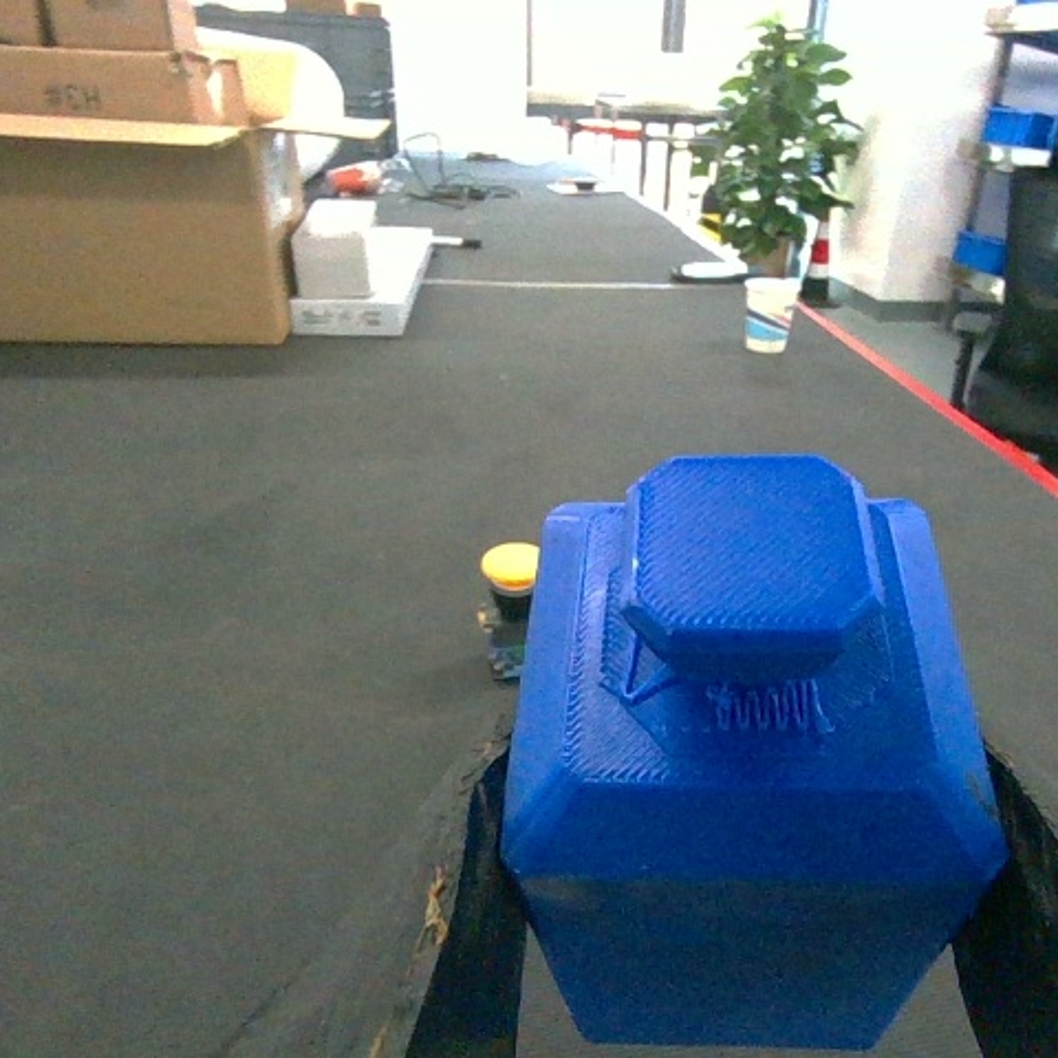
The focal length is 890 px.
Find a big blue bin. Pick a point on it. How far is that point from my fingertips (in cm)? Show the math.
Where the fingertips would meet: pixel (723, 749), depth ≈ 10.0 cm
Big blue bin: pixel (750, 816), depth ≈ 7.3 cm
Ahead = object depth − fingertip depth = 7.3 − 10.0 = -2.7 cm
Right of the fingertips ≈ 0.0 cm
Down from the fingertips ≈ -0.1 cm
Distance = √(ahead² + right² + down²) = √((-2.7)² + 0.0² + (-0.1)²) = 2.7 cm
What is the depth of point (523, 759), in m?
0.08
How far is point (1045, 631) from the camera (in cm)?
63.2
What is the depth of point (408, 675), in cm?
53.7
